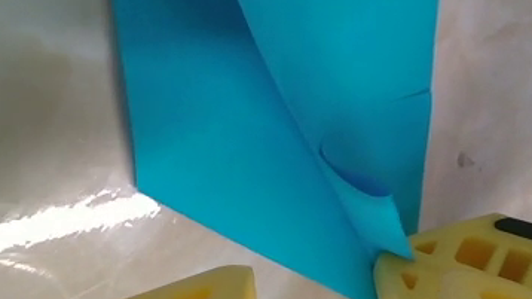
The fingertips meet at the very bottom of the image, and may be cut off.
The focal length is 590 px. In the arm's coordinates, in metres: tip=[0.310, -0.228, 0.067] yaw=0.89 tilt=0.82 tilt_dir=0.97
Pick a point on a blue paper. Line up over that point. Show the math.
Blue paper: pixel (278, 121)
Where the gripper would land: (181, 182)
Error right in the image ≈ 0.026 m
Error up in the image ≈ 0.006 m
Image right, in the arm's axes = (cos(yaw), sin(yaw)) = (cos(0.89), sin(0.89)) = (0.629, 0.777)
Image up, in the arm's axes = (-sin(yaw), cos(yaw)) = (-0.777, 0.629)
Move = error right × image right + error up × image up = 0.026 × (0.629, 0.777) + 0.006 × (-0.777, 0.629) = (0.012, 0.024) m
Goal = tip + move = (0.310, -0.228) + (0.012, 0.024) = (0.322, -0.204) m
Length of the move = √(0.012² + 0.024²) = 0.027 m
Lined up already (within 0.02 m)? 0.027 ≥ 0.02, so no
